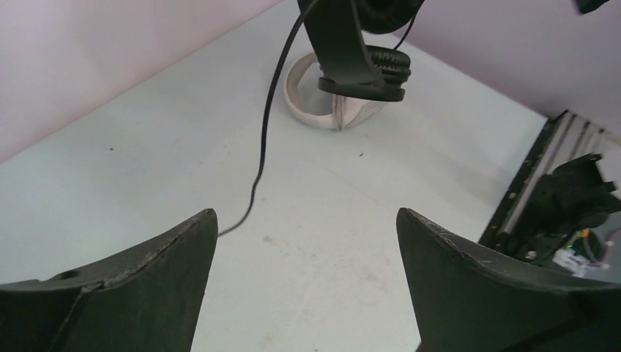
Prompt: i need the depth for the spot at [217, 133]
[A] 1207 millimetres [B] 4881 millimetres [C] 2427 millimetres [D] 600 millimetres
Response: D

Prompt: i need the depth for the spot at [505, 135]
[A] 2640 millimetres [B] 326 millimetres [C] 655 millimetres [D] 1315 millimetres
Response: C

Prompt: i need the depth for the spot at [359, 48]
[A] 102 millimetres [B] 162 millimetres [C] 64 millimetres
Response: B

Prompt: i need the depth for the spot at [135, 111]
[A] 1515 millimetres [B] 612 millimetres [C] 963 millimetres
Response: B

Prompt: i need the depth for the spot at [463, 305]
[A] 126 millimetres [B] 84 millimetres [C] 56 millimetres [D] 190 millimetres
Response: B

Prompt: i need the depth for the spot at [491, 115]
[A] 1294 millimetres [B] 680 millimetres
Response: B

